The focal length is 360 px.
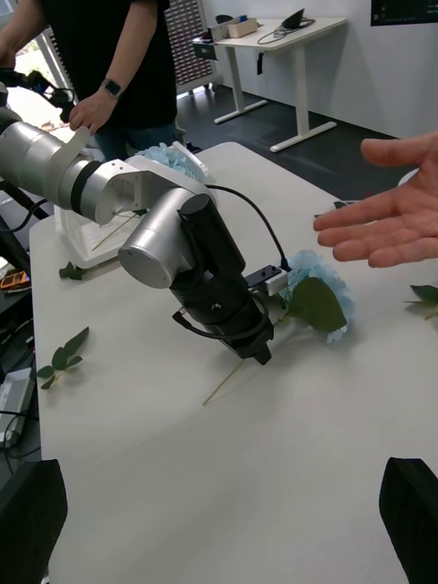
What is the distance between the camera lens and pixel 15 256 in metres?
1.156

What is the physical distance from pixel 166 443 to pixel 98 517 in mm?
119

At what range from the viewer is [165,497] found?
17.41 inches

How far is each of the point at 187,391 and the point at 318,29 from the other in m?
2.674

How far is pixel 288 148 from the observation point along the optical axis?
2.782 m

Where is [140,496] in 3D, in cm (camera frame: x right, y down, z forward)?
(-9.4, 25.8, 45.0)

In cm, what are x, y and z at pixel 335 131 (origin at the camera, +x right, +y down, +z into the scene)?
(94.5, -126.5, 278.9)

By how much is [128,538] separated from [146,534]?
23 mm

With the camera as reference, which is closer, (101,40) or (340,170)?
(101,40)

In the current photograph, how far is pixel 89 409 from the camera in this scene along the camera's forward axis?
0.565 meters

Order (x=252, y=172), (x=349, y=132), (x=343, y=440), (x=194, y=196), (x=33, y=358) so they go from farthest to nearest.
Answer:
(x=349, y=132) → (x=33, y=358) → (x=252, y=172) → (x=343, y=440) → (x=194, y=196)

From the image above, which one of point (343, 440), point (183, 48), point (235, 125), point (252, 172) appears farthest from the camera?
point (183, 48)

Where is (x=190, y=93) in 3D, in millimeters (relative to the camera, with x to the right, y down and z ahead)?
(-316, -2603, 4637)

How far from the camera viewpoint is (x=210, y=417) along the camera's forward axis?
0.506 m

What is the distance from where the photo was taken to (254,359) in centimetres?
56.0

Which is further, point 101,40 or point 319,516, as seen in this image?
point 101,40

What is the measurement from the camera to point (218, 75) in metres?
4.323

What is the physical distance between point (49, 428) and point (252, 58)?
3.986 m

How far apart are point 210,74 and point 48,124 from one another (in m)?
1.994

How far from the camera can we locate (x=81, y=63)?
1.170 metres

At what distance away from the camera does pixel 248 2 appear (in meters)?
3.129

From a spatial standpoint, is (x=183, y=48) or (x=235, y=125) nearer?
(x=235, y=125)

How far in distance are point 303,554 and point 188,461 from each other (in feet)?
0.554
